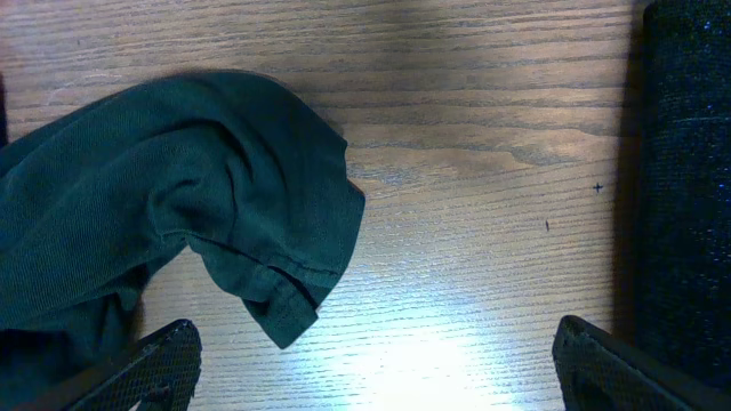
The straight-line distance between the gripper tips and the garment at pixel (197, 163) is 14 centimeters.
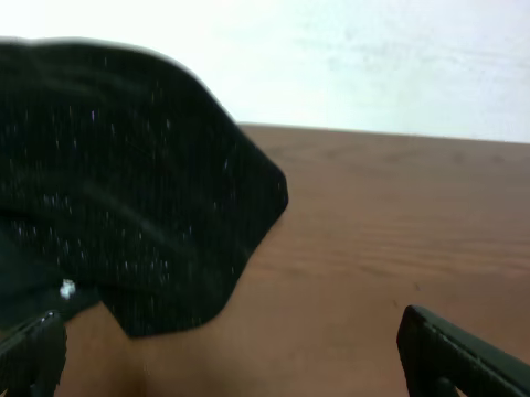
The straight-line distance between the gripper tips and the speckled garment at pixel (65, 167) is 23 centimeters.
